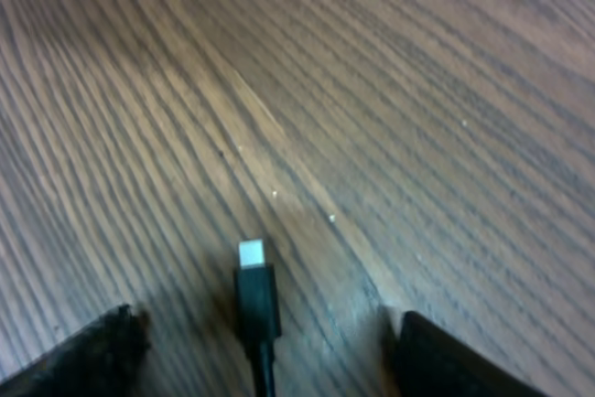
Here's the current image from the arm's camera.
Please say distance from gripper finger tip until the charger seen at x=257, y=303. 7 mm.
